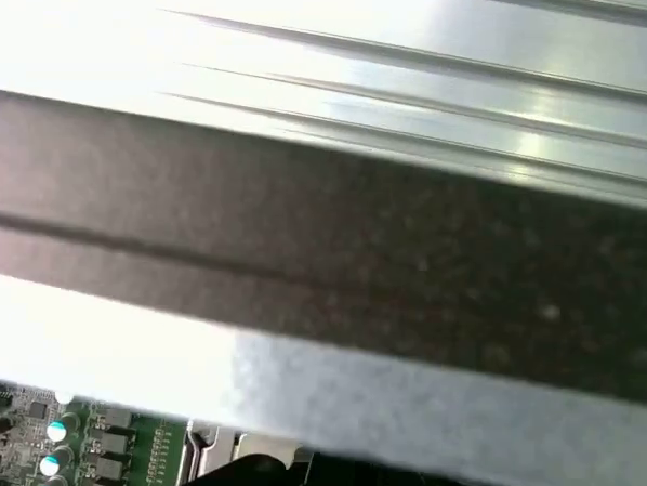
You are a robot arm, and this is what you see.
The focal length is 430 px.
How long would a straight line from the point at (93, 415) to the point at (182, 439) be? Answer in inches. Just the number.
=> 1.5
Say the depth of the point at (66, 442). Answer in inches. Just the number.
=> 6.9
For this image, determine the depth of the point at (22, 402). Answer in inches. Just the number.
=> 6.9
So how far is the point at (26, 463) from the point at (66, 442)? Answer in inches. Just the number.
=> 0.8
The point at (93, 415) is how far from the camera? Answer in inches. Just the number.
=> 6.9
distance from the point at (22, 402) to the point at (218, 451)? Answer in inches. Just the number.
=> 3.4
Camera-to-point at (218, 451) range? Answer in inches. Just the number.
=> 6.6
